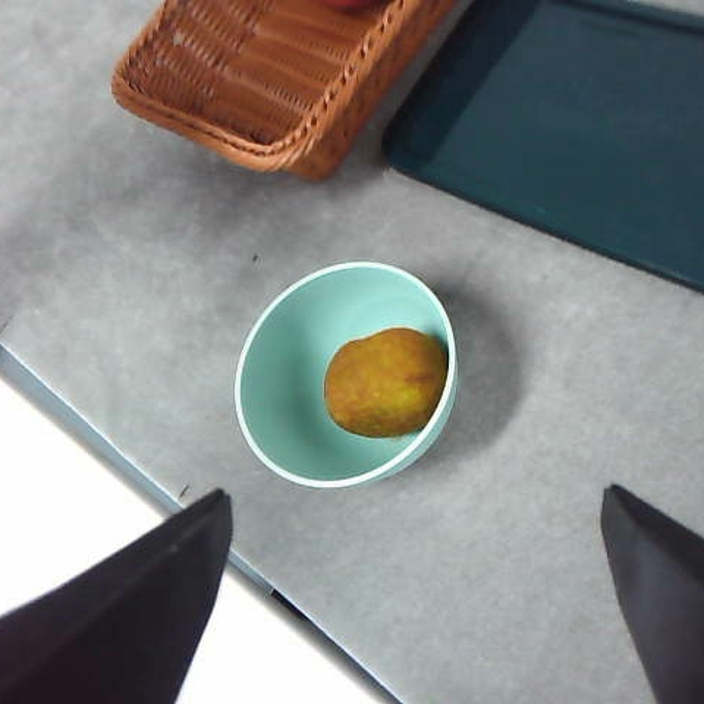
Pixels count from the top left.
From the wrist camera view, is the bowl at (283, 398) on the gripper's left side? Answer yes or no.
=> Yes
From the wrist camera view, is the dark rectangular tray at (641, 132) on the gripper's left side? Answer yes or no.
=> No
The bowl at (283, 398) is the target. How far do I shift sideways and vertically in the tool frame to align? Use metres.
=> You'd move 0.08 m left and 0.09 m down.
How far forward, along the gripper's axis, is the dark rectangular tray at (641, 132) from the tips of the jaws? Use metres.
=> Estimated 0.30 m.
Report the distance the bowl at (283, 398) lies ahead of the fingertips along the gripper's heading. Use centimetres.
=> 23 cm forward.
